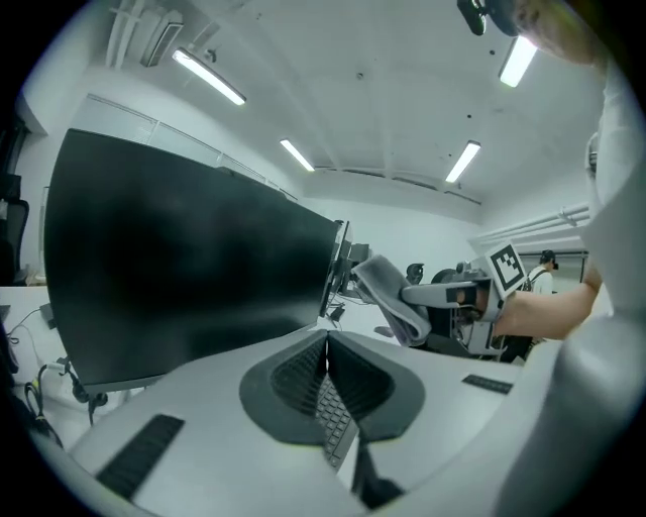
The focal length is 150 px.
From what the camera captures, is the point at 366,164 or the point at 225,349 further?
the point at 366,164

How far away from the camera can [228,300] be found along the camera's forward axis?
0.212 metres

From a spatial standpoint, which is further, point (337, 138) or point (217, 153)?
point (337, 138)

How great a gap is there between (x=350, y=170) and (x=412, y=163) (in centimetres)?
174.0

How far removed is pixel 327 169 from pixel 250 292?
16.065 feet

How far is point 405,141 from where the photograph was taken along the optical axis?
8.031 feet

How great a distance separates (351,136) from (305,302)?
372.0cm

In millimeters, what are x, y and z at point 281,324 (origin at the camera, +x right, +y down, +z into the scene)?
(-102, 154, 324)

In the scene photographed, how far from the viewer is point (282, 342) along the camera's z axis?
8.2 centimetres

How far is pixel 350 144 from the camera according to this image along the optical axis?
10.120 ft

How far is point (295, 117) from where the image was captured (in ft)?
8.166

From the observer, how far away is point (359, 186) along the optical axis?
400.3 centimetres

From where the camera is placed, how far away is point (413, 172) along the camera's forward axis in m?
3.209

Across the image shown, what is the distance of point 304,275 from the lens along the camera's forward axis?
355 millimetres

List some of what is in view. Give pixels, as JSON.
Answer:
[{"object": "keyboard", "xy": [335, 416]}]

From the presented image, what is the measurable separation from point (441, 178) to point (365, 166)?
2041 millimetres

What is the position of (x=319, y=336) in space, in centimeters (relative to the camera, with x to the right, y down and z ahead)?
(-0.4, 5.4, 9.6)

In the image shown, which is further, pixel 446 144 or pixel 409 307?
pixel 446 144
